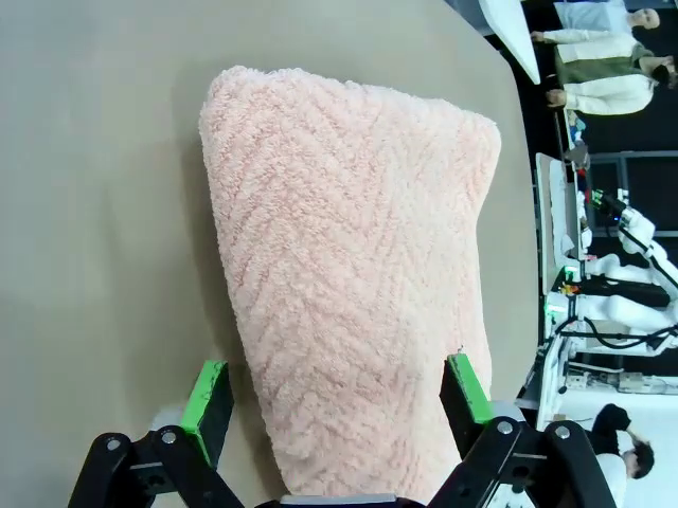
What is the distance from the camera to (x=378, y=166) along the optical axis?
13.9cm

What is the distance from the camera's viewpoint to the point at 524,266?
0.593m

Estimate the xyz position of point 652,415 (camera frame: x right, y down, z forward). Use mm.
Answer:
(3347, 1660, 2861)

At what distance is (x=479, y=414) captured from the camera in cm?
10.6

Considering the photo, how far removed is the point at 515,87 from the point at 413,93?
0.461m

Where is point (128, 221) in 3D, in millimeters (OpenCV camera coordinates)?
(-76, -14, 124)

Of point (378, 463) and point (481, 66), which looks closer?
point (378, 463)

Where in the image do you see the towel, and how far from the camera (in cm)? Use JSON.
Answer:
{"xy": [350, 266], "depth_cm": 13.8}

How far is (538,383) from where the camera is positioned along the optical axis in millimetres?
1718

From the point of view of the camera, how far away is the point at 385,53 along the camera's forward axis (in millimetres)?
258

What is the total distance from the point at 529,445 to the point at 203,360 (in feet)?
0.409

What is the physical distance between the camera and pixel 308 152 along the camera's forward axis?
0.396ft

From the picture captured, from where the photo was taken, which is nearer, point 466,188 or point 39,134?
point 39,134

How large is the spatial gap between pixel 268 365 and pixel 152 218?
0.070 metres

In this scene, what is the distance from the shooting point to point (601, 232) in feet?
11.691

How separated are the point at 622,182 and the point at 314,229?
4.513 meters

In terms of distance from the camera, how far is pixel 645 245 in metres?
1.291
